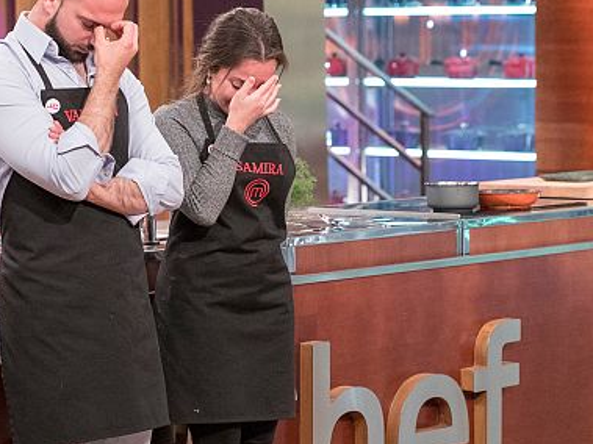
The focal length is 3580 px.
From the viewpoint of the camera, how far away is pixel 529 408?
906cm

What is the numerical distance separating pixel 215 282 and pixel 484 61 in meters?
14.8

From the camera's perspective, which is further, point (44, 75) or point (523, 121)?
point (523, 121)

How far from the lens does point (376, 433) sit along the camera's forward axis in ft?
27.2

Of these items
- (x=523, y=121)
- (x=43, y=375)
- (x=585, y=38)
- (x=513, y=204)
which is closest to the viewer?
(x=43, y=375)

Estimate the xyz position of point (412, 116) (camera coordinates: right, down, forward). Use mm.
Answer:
(728, -664, 22552)

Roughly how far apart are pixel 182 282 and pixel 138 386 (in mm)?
763

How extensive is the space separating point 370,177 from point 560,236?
1370 centimetres

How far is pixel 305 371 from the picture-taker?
315 inches

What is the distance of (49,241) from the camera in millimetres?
6274

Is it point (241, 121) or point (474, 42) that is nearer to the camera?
point (241, 121)

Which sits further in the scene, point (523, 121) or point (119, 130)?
point (523, 121)

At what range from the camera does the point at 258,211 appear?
724 cm

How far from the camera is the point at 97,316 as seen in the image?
630 cm

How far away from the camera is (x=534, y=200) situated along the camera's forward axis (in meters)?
9.24

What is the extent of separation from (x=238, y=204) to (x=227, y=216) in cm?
4

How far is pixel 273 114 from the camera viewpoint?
7482mm

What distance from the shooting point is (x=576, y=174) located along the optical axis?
10142 mm

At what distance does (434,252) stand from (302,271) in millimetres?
660

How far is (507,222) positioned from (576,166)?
26.0 feet

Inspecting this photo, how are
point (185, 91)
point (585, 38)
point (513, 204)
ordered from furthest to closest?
1. point (585, 38)
2. point (513, 204)
3. point (185, 91)

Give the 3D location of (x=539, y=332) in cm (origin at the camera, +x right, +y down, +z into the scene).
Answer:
(62, 28, 911)

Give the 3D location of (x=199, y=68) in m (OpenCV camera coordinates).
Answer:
(-0.20, -0.32, 7.38)
